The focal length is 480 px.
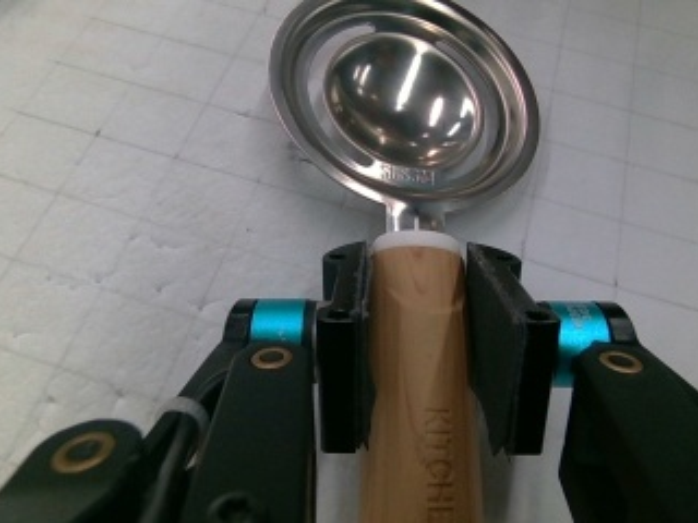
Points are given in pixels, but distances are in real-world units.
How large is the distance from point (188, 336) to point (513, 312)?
75 mm

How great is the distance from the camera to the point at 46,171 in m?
0.128

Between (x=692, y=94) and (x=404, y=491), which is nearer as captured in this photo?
(x=404, y=491)

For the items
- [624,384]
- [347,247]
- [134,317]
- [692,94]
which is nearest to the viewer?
[624,384]

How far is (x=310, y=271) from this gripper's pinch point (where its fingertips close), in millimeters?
25

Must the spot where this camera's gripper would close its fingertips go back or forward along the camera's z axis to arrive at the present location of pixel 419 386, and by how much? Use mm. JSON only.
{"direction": "back", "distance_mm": 37}

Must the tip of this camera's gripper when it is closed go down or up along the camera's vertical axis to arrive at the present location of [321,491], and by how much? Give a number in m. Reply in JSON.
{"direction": "down", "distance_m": 0.039}

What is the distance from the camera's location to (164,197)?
0.411 ft

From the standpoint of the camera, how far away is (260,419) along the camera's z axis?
5.7cm

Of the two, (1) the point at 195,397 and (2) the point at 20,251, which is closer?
(1) the point at 195,397

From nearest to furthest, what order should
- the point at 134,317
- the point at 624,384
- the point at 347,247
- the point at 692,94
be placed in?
the point at 624,384
the point at 347,247
the point at 134,317
the point at 692,94

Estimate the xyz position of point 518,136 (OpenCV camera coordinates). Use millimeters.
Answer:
(40, -29, 109)

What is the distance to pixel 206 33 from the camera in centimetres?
14.8

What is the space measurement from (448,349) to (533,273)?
0.049m

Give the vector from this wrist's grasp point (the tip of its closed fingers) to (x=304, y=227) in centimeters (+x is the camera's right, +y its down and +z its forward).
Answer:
(-2.6, -1.6, 0.9)

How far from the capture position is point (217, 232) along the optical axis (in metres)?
0.121

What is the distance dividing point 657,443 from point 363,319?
3.9cm

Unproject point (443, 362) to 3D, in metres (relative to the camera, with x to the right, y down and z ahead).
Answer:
(0.016, 0.017, 0.078)

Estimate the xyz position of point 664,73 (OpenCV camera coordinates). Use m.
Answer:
(0.100, -0.060, 0.145)

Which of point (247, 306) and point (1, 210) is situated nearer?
point (247, 306)

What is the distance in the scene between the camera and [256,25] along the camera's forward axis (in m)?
0.150

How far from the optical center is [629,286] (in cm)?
11.6

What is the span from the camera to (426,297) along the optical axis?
0.275 ft

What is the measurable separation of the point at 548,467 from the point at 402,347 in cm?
4.9

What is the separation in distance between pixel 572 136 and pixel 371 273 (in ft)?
0.278

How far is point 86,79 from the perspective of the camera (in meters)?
0.141

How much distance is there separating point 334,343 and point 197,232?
0.067 m
